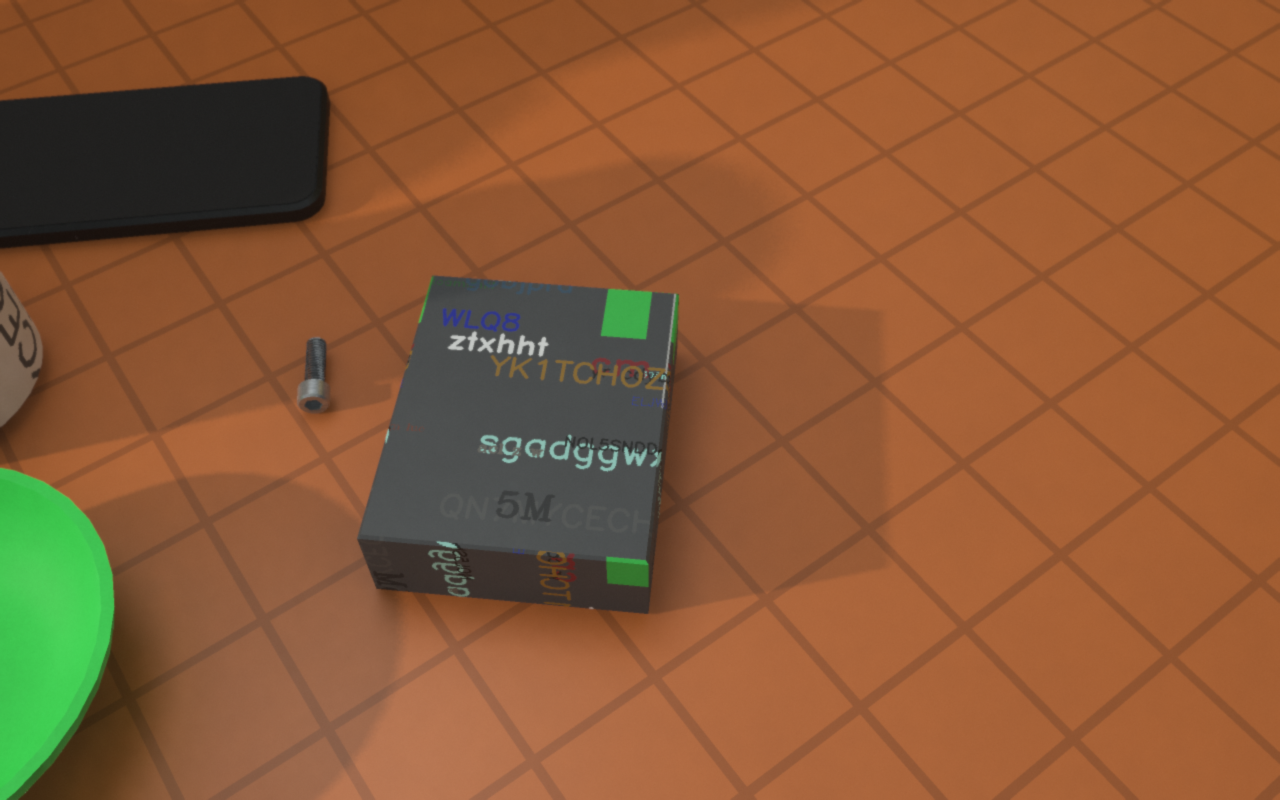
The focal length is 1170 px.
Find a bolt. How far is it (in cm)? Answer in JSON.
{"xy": [314, 379], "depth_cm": 33.7}
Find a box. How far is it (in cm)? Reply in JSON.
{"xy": [527, 446], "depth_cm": 30.1}
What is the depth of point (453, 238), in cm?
38.4
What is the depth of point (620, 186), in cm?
39.8
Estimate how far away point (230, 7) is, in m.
0.46
